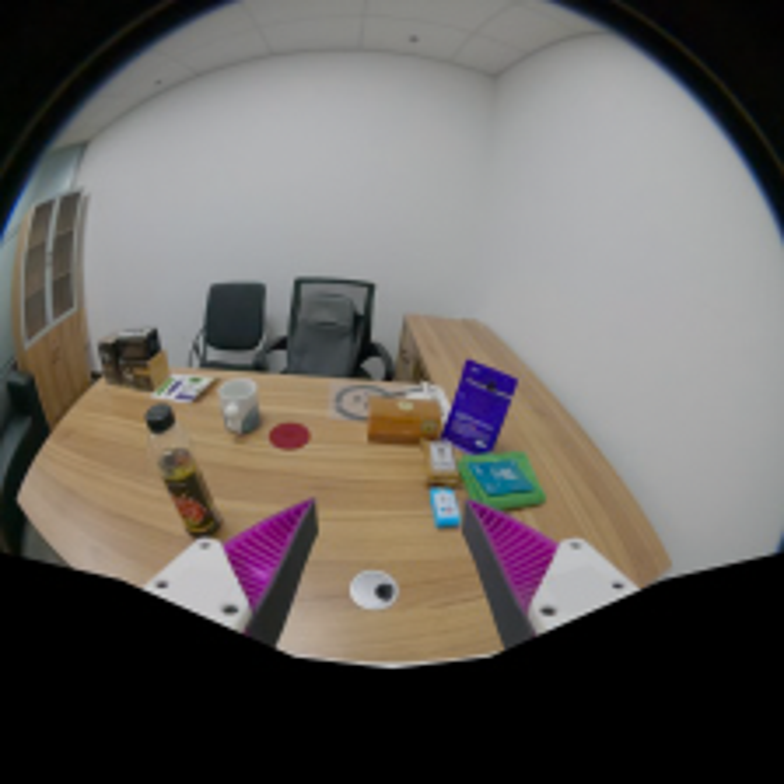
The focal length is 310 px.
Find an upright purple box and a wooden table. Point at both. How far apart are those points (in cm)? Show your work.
Upright purple box: pixel (481, 411), depth ≈ 64.3 cm
Wooden table: pixel (334, 491), depth ≈ 52.5 cm
Offset in the image plane ≈ 32.7 cm
Depth offset = 64.3 - 52.5 = 11.8 cm
Distance = √(offset in the image plane² + depth offset²) = √(32.7² + 11.8²) = 34.8 cm
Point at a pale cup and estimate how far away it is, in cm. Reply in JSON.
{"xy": [239, 411], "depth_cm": 56.4}
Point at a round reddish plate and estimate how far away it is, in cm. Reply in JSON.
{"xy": [299, 439], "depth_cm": 63.0}
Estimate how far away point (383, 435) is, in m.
0.651
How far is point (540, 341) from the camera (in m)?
1.142
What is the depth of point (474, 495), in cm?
54.0
